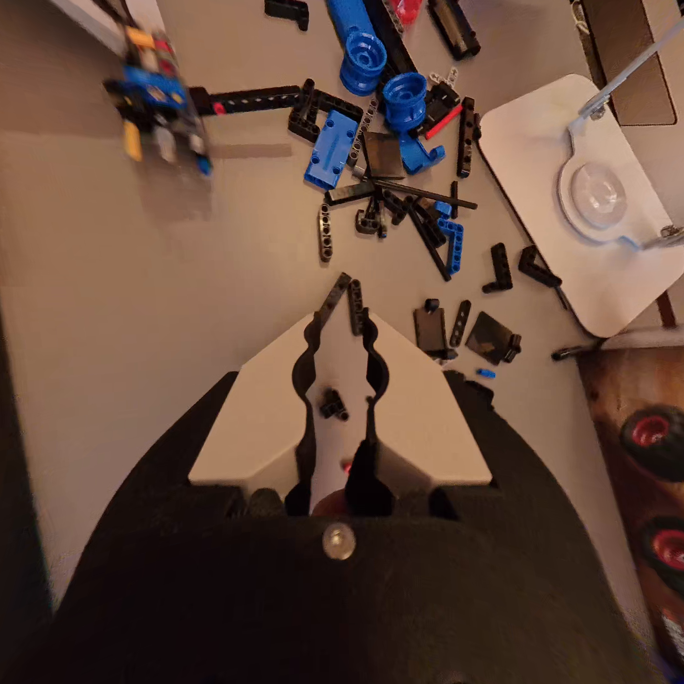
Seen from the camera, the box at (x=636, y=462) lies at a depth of 219mm.
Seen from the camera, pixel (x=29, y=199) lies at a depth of 163mm.
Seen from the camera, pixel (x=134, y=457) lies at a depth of 163mm.
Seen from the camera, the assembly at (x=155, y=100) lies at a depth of 137mm.
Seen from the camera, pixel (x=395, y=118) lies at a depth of 215mm.
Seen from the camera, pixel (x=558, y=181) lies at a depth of 257mm.
